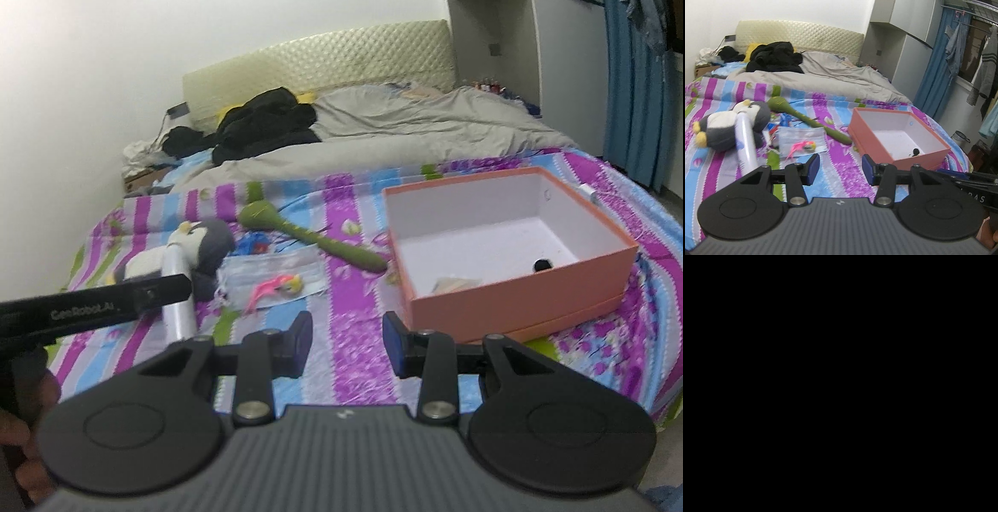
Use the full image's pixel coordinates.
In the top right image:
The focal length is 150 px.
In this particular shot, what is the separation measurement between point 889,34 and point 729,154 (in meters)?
2.518

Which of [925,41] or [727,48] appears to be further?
[925,41]

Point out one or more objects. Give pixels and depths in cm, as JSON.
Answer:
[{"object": "blue face mask", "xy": [802, 137], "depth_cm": 48.7}, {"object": "open pink box", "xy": [898, 135], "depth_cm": 71.4}, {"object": "green soft stick toy", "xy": [806, 117], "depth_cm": 62.0}, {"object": "pink feathered toy", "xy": [802, 147], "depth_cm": 47.1}, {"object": "white tube", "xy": [744, 141], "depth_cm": 35.3}, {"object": "grey duvet", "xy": [822, 78], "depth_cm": 88.4}]

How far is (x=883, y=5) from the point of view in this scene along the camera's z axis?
1.501 m

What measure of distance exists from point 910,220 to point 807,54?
1.326 m

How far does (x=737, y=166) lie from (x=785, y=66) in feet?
2.766

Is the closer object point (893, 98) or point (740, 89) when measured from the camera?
point (740, 89)

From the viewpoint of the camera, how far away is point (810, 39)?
172.8 centimetres

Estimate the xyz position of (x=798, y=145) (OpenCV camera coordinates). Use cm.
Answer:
(-13.8, 7.5, 46.6)

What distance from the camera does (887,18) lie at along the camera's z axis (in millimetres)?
1495

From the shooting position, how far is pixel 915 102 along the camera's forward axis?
8.336ft

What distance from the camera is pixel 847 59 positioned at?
4.722 ft

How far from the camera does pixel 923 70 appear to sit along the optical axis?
2199 mm

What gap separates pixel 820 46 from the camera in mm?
1822

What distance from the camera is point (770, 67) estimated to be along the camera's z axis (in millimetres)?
934

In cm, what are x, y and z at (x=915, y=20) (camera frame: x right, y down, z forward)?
(108.5, -149.4, 154.3)

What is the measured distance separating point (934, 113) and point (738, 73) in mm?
2754

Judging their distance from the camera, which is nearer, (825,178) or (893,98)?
(825,178)
